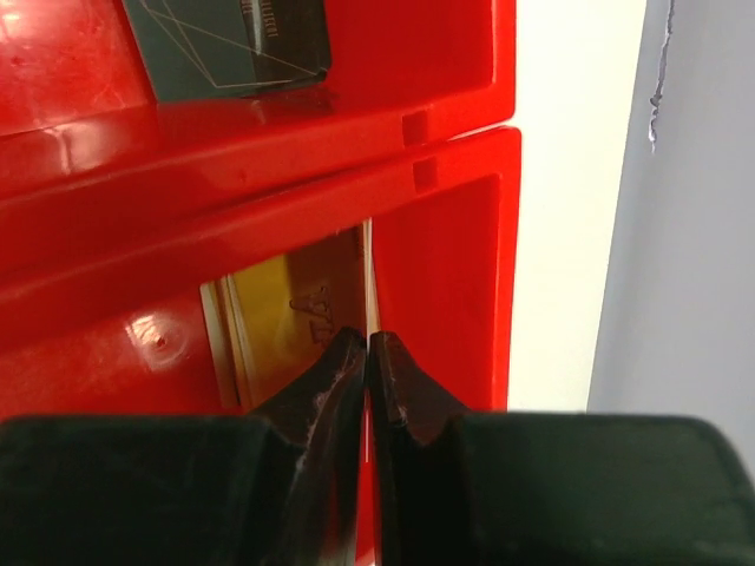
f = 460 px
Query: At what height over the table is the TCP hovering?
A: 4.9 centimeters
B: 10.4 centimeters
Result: A
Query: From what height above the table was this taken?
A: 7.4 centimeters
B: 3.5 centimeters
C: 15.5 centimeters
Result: C
